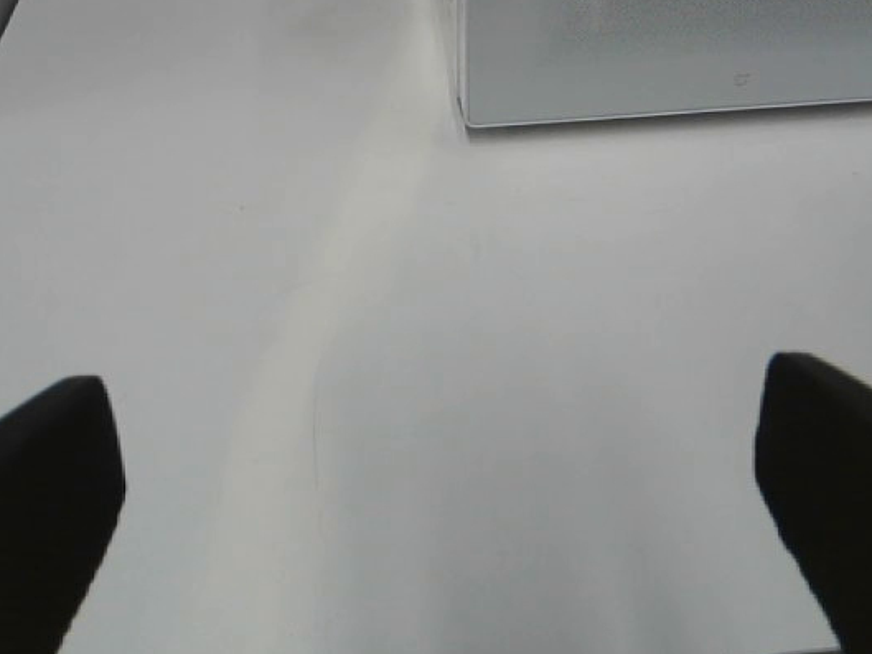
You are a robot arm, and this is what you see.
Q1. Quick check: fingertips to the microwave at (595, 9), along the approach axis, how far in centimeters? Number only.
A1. 38.1

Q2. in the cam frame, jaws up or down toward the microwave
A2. up

